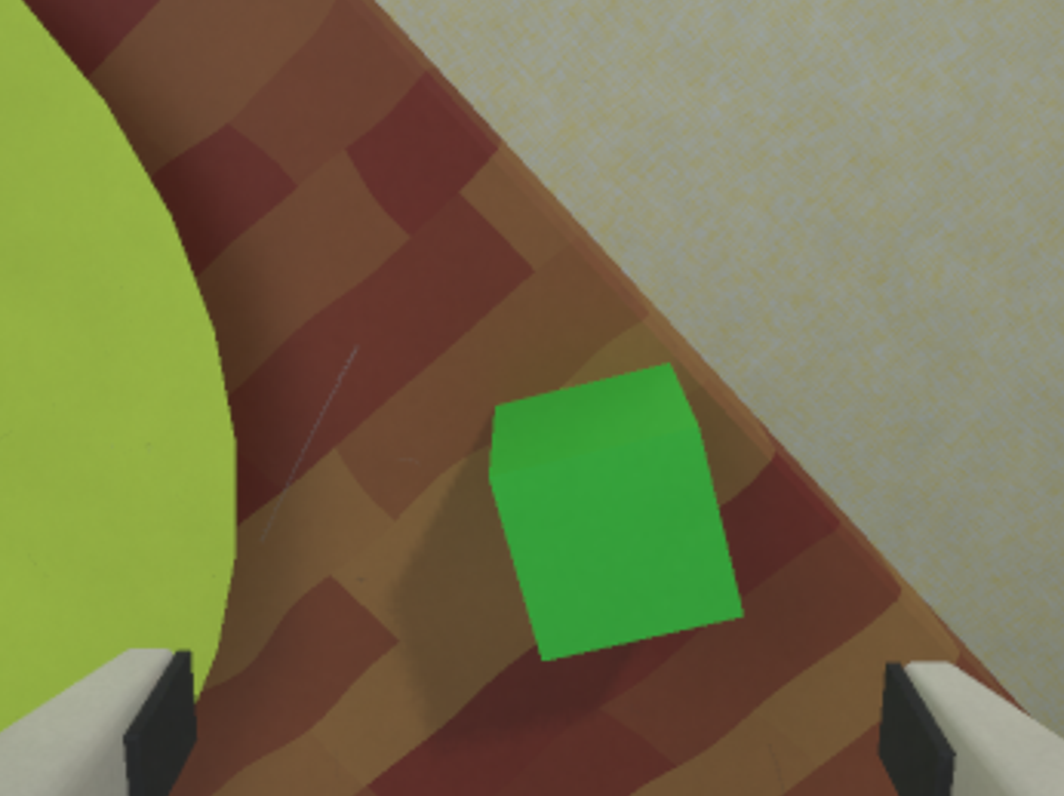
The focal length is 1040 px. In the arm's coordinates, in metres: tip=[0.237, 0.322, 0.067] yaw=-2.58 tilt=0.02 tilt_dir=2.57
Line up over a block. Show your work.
Block: at (610, 514)
Spot straight below the gripper: (533, 573)
Offset right in the picture ≈ 0.014 m
Offset up in the picture ≈ 0.011 m
Picture right, in the arm's axes = (cos(yaw), sin(yaw)) = (cos(-2.58), sin(-2.58)) = (-0.846, -0.533)
Picture up, in the arm's axes = (-sin(yaw), cos(yaw)) = (0.533, -0.846)
Move = offset right × picture right + offset up × picture up = 0.014 × (-0.846, -0.533) + 0.011 × (0.533, -0.846) = (-0.006, -0.017) m
Target = tip + move = (0.237, 0.322) + (-0.006, -0.017) = (0.231, 0.305) m
Length of the move = √((-0.006)² + (-0.017)²) = 0.018 m
Lined up before moving (within 0.02 m)? 0.018 < 0.02, so yes
